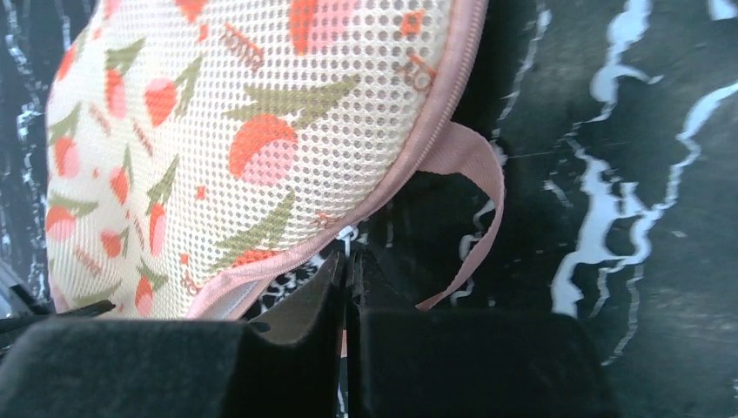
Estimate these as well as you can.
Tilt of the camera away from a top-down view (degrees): 34
